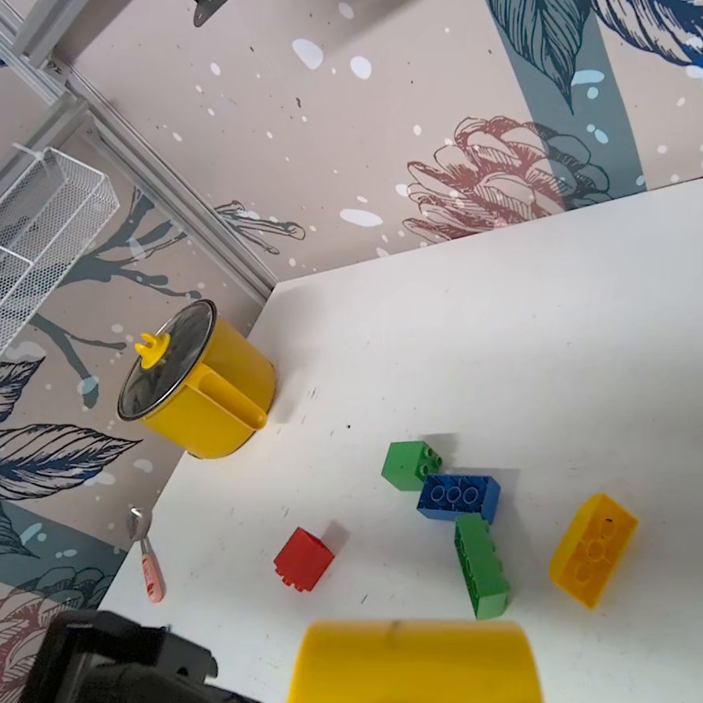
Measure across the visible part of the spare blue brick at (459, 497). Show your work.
True span: about 6.9 cm
Endpoints: (419, 494), (498, 501)
Span in pixels = sqrt((498 - 419)^2 + (501 - 494)^2) = 79 px
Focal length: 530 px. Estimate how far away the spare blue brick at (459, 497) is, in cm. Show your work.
Distance from the camera = focal length * true span / span in pixels = 530 * 6.9 / 79 = 46.3 cm
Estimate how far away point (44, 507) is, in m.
0.70
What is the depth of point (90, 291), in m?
0.74
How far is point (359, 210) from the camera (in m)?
0.72
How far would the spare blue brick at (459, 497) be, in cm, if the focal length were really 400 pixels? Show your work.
Distance from the camera = focal length * true span / span in pixels = 400 * 6.9 / 79 = 34.9 cm
